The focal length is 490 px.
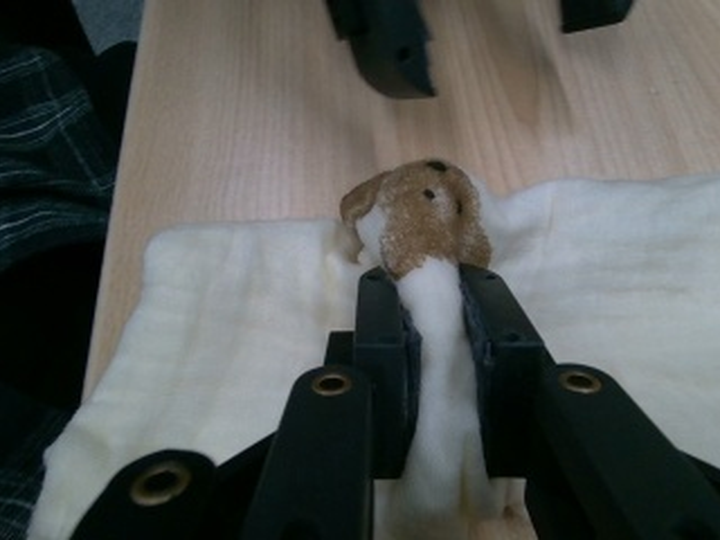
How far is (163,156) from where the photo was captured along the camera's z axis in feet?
0.48

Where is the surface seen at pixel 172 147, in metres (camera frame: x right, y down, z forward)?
(-0.055, -0.036, 0.146)

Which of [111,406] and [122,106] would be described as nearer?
[111,406]

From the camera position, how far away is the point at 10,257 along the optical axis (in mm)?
163

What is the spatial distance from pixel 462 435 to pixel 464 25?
13.5 cm

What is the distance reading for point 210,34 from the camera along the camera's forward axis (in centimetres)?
16.5

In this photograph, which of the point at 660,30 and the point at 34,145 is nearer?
the point at 660,30

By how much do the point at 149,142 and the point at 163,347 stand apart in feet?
0.21

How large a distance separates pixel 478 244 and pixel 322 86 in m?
0.09

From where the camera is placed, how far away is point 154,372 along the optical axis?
0.380ft

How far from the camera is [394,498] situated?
7.6cm

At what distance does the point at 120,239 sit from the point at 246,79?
6.3 centimetres

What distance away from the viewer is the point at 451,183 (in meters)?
0.09

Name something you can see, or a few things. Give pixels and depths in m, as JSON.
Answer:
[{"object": "plaid sleeve", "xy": [1, 169], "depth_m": 0.181}]

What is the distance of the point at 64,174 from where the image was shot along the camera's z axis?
214mm

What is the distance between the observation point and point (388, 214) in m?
0.09

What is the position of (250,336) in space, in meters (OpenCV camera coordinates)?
(-0.026, 0.016, 0.118)
